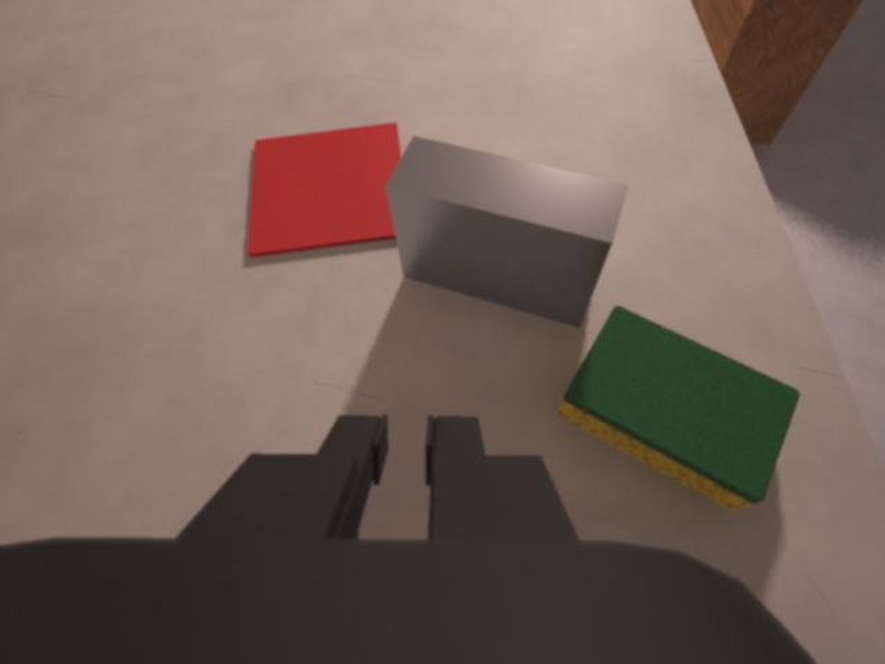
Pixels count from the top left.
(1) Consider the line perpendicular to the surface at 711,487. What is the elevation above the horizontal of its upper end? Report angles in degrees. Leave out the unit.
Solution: 1
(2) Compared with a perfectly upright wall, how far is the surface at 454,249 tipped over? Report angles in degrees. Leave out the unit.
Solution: 0
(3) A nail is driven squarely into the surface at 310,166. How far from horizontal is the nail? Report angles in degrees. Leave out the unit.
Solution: 90
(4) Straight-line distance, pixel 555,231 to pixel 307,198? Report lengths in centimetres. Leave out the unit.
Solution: 17.5
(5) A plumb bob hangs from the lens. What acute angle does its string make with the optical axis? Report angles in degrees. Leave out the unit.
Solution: 28
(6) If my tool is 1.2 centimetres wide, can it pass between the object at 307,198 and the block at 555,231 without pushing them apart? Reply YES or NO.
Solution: NO
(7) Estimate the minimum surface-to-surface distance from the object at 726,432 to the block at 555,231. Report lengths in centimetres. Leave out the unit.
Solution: 1.1
